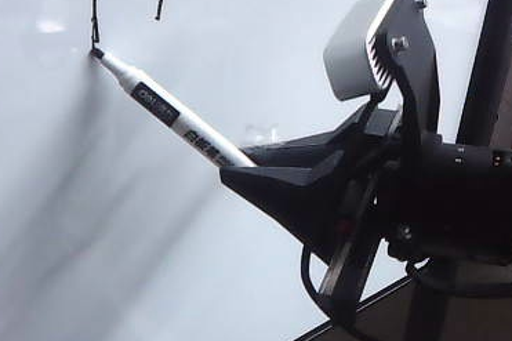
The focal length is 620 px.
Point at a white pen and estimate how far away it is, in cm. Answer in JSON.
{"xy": [133, 79], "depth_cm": 33.6}
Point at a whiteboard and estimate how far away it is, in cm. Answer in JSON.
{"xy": [26, 257], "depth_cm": 38.5}
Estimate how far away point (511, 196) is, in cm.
28.6
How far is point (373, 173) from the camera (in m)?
0.309
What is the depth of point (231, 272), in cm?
51.1
